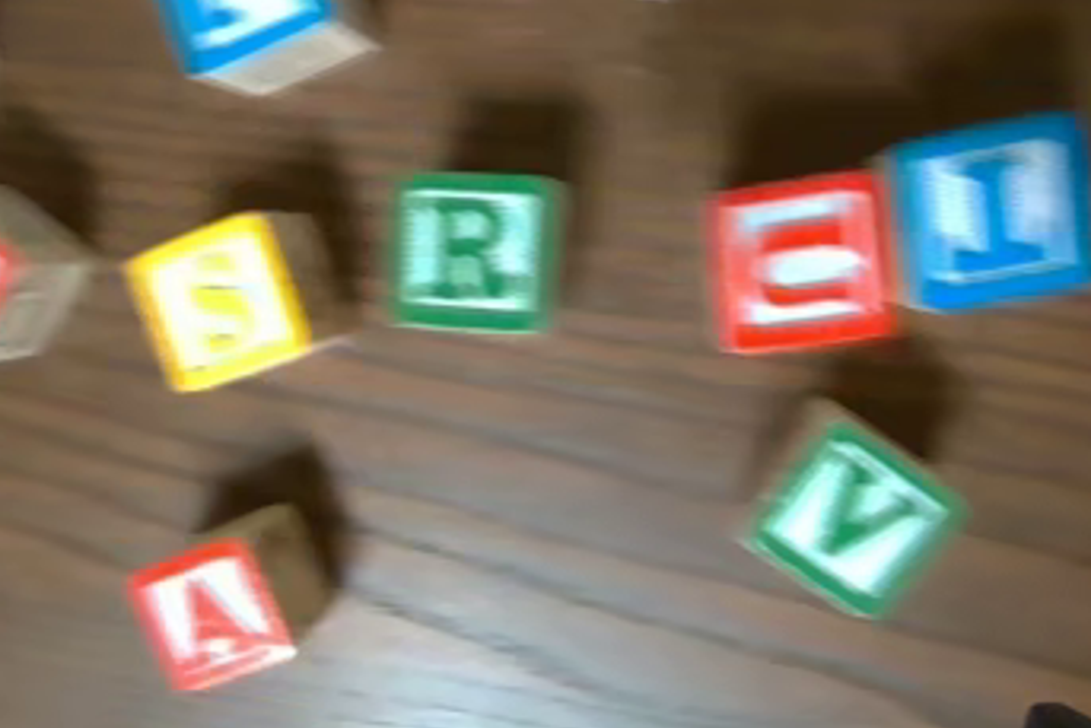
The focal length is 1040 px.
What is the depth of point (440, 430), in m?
0.238
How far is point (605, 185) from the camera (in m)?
0.222
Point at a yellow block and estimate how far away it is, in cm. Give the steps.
Pixel: (214, 287)
Endpoints: (191, 232), (247, 374)
Apparent size = √((247 - 191)² + (374 - 232)²) = 153 px
Real size ≈ 3.1 cm
Depth = focal length · real size / apparent size = 1040 · 3.1 / 153 = 21.1 cm
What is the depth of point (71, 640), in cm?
26.6
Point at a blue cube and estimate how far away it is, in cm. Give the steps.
Pixel: (993, 182)
Endpoints: (978, 128), (1007, 304)
Apparent size = √((1007 - 978)² + (304 - 128)²) = 178 px
Real size ≈ 3.1 cm
Depth = focal length · real size / apparent size = 1040 · 3.1 / 178 = 18.1 cm
